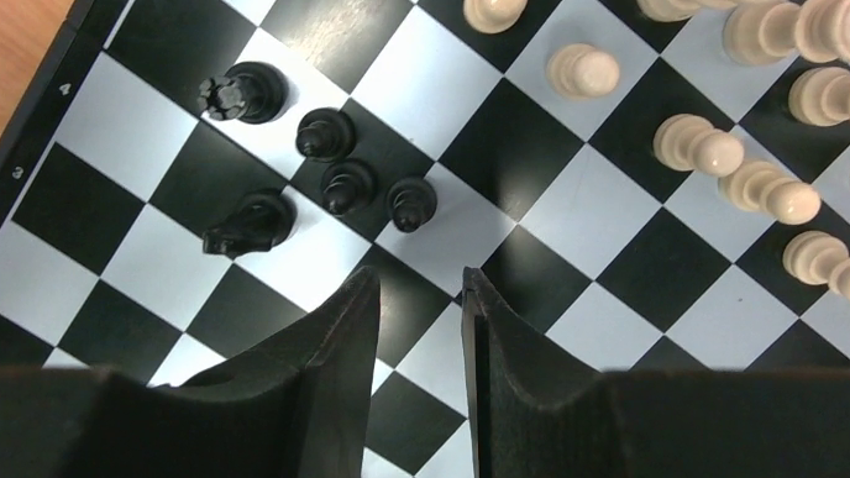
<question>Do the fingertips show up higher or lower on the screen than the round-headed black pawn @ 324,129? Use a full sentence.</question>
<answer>The fingertips are lower in the photo.</answer>
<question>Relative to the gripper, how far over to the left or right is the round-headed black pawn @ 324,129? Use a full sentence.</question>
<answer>The sideways correction needed to align the end effector with the round-headed black pawn @ 324,129 is 2.6 centimeters left.</answer>
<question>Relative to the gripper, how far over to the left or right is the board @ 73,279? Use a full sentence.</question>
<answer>The sideways correction needed to align the end effector with the board @ 73,279 is 11.2 centimeters left.</answer>
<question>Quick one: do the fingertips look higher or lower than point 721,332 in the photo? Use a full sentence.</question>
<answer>In the photo, the fingertips appear higher than point 721,332.</answer>
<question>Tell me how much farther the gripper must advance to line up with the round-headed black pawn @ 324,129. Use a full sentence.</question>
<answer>The forward offset of the round-headed black pawn @ 324,129 from the gripper's fingertips along the gripper's pointing direction is 2.8 centimeters.</answer>
